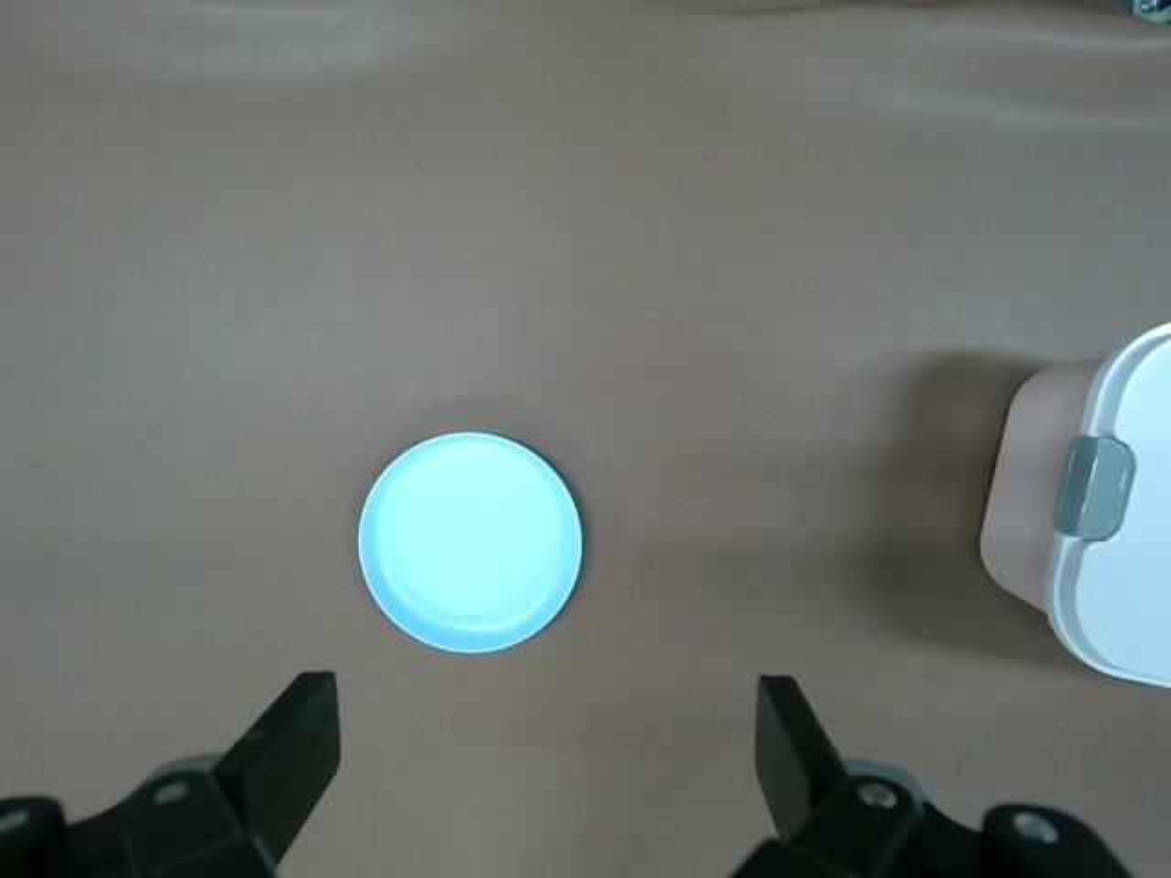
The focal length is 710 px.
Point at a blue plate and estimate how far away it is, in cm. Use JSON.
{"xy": [469, 529], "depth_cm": 60.5}
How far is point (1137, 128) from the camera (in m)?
0.58
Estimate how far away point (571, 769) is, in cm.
62.3
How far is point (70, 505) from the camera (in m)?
0.61
